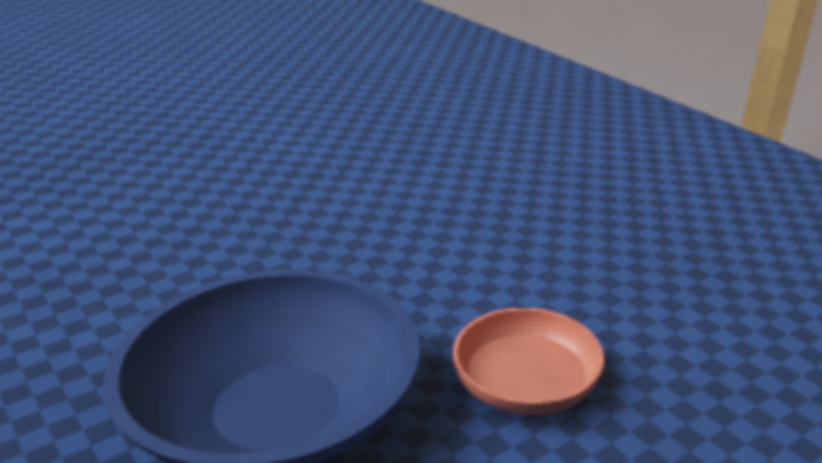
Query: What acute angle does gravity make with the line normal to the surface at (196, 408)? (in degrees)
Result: 30 deg
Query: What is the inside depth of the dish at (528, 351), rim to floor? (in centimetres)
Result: 0.9 cm
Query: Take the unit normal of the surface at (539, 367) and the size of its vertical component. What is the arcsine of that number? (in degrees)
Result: 90 deg
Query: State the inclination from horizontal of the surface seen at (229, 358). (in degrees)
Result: 32 deg
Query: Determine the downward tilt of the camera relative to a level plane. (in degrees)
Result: 30 deg
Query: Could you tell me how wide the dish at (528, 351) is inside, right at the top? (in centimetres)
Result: 5.2 cm
